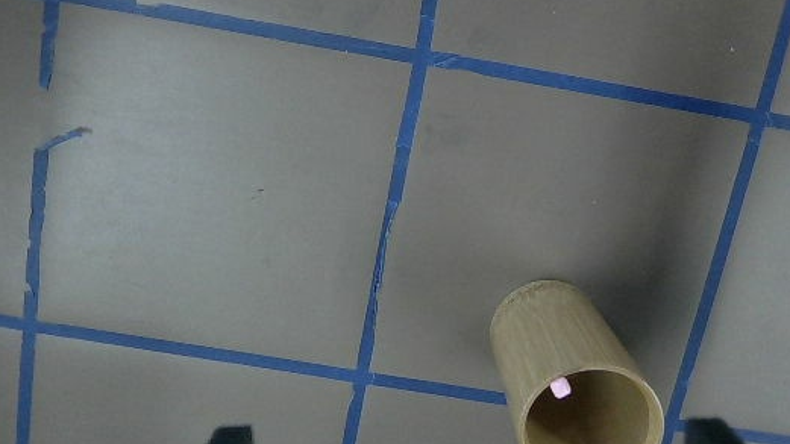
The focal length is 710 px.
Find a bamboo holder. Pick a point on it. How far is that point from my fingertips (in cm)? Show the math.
Where the fingertips would meet: at (464, 437), depth ≈ 16.0 cm
Bamboo holder: at (586, 414), depth ≈ 46.3 cm
Forward = object depth - fingertip depth = 46.3 - 16.0 = 30.3 cm
Right of the fingertips ≈ 10.2 cm
Down from the fingertips ≈ 9.4 cm
Distance = √(forward² + right² + down²) = √(30.3² + 10.2² + 9.4²) = 33.3 cm
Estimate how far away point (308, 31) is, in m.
0.466
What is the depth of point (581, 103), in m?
0.479
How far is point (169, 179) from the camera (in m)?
0.488
